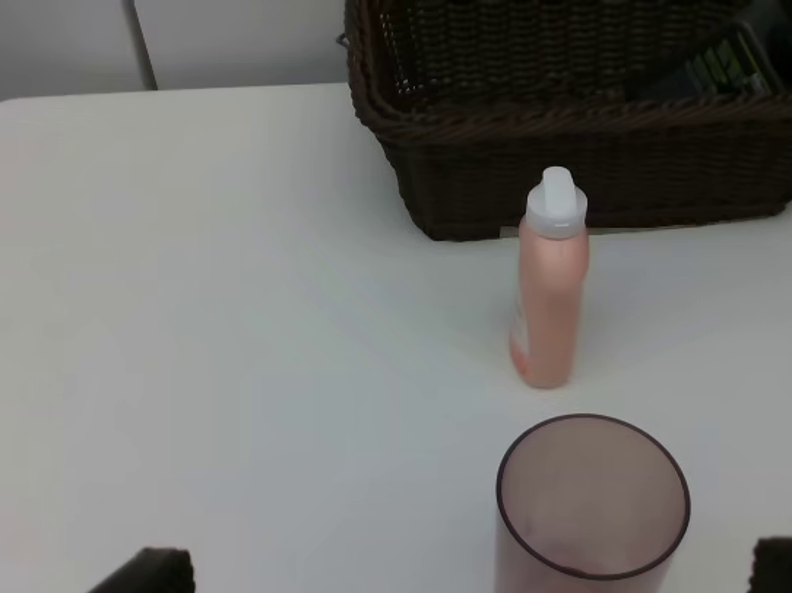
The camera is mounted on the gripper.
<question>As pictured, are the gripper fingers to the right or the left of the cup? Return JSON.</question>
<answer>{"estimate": "left"}</answer>
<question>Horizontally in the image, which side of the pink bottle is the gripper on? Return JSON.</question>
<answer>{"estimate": "left"}</answer>
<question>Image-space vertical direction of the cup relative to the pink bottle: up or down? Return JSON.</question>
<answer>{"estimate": "down"}</answer>
